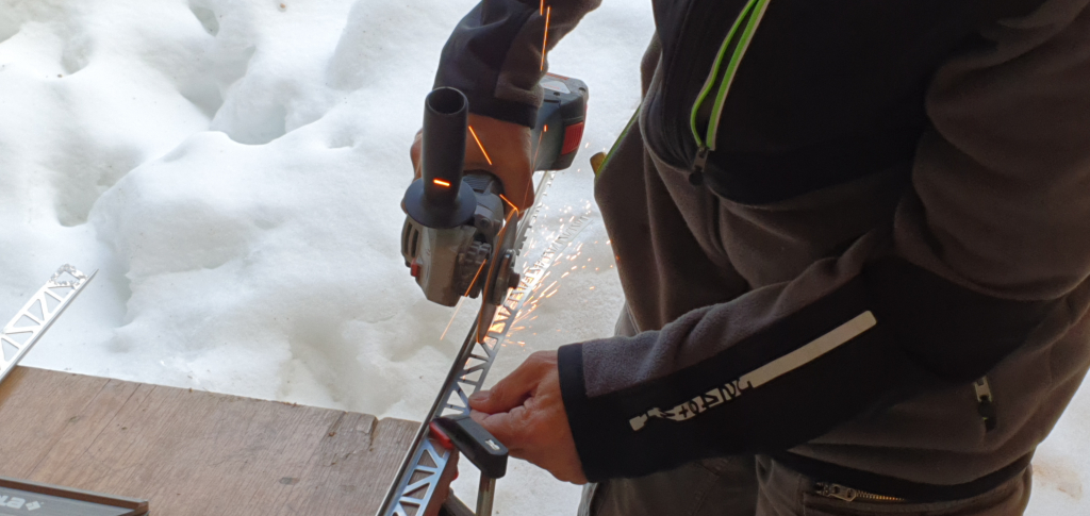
Query: What's the distance to the spot at <440, 115> from the camera position? Tell me briefly.
Result: Approximately 76.1 centimeters.
Query: The cordless angle grinder located at <473, 198> — depth? Tell me briefly.
Result: Looks like 88.6 centimeters.
Query: Tell me the distance from the camera to the angle grinder handle located at <444, 145>. Tell me briefly.
Result: 78.9 centimeters.
Query: Is the spot at <11, 431> farther from the camera than the spot at <755, 321>? Return a boolean.
Result: true
Query: What's the depth of the spot at <475, 29> in this frame? Tell me briefly.
Result: Estimated at 92.3 centimeters.
Query: how far between the angle grinder handle located at <444, 145> and the spot at <11, 431>
Tell me briefly.
Result: Roughly 52.8 centimeters in a straight line.
